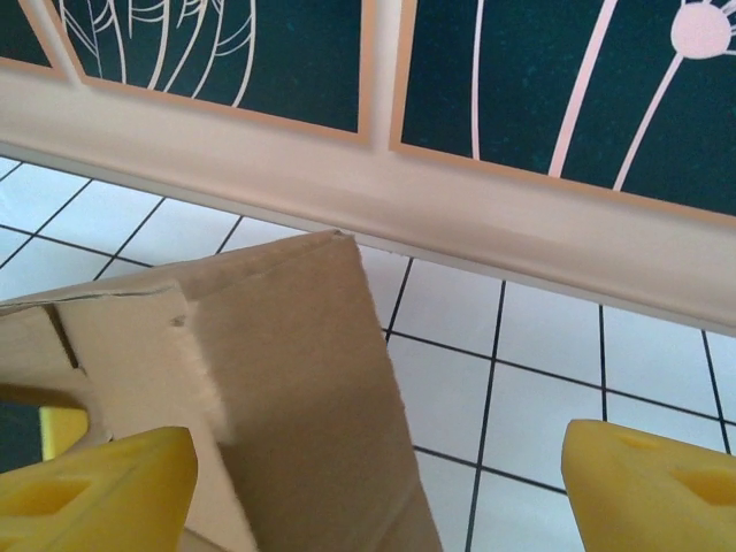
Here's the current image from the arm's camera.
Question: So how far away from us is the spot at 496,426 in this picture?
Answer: ~381 mm

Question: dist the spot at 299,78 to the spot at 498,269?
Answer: ~277 mm

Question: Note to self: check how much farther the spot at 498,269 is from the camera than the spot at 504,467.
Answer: ~129 mm

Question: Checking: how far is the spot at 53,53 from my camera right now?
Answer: ~474 mm

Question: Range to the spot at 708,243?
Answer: ~413 mm

